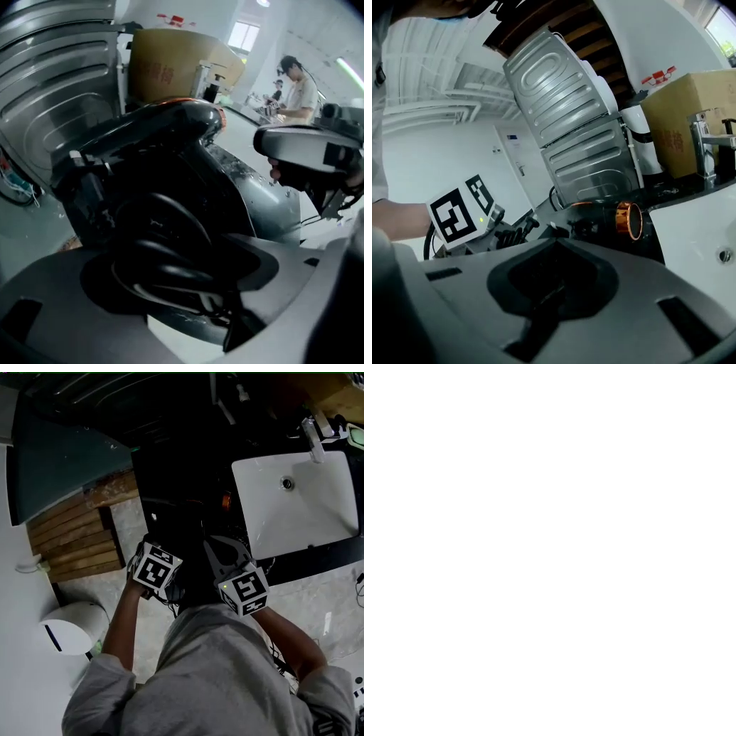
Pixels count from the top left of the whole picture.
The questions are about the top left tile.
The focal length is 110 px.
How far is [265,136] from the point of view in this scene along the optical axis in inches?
2.69

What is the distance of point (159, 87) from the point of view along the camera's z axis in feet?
1.481

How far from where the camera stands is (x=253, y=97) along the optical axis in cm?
99.9

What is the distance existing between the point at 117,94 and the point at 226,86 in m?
0.449

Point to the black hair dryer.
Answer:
[163, 143]

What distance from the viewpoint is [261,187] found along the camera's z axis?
0.583 ft

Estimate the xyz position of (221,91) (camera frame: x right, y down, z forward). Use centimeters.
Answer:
(18.9, -42.9, 40.1)

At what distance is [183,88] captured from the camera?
1.237ft

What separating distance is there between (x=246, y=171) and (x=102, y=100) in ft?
1.878

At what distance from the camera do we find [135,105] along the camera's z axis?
2.218 ft

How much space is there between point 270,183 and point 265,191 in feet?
0.106

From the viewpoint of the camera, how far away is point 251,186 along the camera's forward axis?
0.576ft

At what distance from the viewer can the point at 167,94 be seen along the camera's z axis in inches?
17.79

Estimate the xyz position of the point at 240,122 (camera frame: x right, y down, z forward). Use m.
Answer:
(0.266, -0.270, 0.417)
